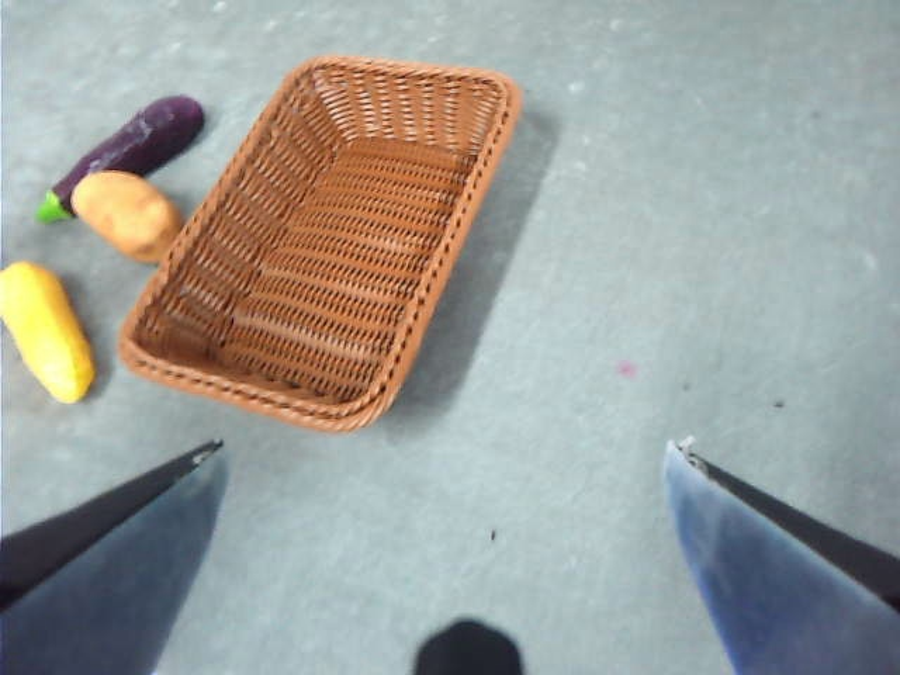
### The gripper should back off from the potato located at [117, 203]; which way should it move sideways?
right

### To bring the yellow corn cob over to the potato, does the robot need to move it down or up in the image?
up

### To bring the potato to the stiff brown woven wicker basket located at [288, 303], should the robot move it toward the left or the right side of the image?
right

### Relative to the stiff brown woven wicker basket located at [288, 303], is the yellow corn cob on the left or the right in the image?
left

